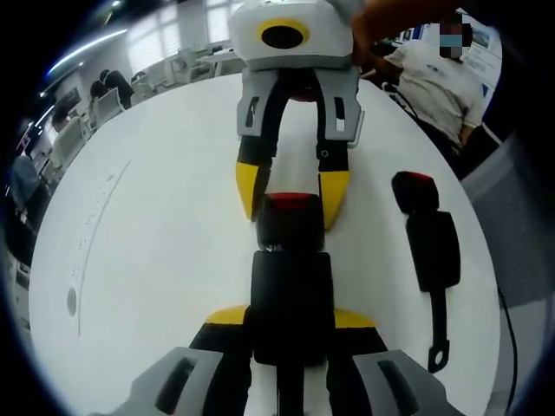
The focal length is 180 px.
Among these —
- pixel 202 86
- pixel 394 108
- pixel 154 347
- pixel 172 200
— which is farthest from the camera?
pixel 202 86

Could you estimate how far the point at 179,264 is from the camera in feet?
0.442

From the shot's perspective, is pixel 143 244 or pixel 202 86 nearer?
pixel 143 244

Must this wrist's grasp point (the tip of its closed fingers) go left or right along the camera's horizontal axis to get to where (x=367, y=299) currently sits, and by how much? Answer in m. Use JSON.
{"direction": "right", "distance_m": 0.060}

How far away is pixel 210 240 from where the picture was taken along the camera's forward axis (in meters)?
0.148

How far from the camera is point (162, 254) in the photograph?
139 millimetres

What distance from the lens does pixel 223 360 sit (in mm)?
56

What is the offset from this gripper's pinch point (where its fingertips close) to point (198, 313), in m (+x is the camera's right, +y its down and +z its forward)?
(-0.069, 0.009, 0.000)

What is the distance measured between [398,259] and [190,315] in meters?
0.180

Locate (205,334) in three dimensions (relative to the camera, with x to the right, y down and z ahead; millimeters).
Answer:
(-39, 54, 72)

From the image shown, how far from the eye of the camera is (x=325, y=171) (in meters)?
0.129

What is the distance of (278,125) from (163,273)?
0.163 meters

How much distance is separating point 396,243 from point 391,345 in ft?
0.301

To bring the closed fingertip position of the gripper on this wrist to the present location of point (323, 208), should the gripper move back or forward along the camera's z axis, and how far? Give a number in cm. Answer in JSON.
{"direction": "forward", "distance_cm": 2.4}

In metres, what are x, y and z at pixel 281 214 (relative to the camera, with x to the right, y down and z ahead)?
(-0.003, -0.007, 0.131)

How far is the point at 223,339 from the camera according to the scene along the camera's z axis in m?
0.071

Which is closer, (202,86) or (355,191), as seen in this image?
(355,191)

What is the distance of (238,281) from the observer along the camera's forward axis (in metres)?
0.131

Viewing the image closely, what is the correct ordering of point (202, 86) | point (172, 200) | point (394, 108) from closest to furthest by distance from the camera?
point (172, 200)
point (394, 108)
point (202, 86)

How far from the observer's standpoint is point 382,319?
11.5 centimetres

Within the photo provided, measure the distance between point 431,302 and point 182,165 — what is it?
12.26 inches

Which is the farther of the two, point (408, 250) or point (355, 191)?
point (355, 191)

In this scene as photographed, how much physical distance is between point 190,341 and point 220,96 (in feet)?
1.453

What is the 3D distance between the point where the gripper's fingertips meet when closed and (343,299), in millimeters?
42

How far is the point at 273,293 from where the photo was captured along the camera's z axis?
9.7cm

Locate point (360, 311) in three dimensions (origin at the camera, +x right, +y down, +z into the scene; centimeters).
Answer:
(5.7, 6.6, 12.0)

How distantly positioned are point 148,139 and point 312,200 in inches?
12.86
